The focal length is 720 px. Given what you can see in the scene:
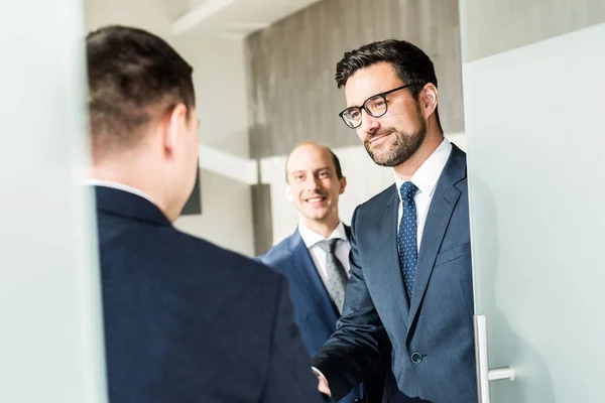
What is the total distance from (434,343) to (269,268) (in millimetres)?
599

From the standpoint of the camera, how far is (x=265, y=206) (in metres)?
1.49

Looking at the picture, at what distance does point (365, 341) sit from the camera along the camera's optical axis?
1.71 metres

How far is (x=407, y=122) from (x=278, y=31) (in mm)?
398

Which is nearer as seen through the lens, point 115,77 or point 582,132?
point 115,77

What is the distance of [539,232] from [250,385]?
983 mm

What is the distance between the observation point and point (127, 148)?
1236 millimetres

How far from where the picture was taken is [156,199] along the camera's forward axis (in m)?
1.27

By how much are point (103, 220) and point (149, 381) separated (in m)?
0.29

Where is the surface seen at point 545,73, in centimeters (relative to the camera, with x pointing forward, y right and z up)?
(186, 63, 33)

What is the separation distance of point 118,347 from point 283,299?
311 mm

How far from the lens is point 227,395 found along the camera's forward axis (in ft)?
4.11

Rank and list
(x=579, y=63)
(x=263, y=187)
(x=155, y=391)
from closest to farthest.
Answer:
(x=155, y=391) → (x=263, y=187) → (x=579, y=63)

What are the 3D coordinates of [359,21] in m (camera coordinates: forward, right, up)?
(1.65, 0.13, 0.41)

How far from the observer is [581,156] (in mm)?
1868

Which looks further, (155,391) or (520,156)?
(520,156)

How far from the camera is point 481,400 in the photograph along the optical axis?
5.86 feet

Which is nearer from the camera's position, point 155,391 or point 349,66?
point 155,391

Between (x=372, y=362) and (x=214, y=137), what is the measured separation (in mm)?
716

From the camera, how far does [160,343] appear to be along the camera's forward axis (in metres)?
1.23

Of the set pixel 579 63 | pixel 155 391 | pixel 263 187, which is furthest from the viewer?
pixel 579 63

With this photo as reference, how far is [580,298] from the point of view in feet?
6.18

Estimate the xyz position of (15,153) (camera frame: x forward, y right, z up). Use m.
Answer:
(1.18, -0.47, 0.08)
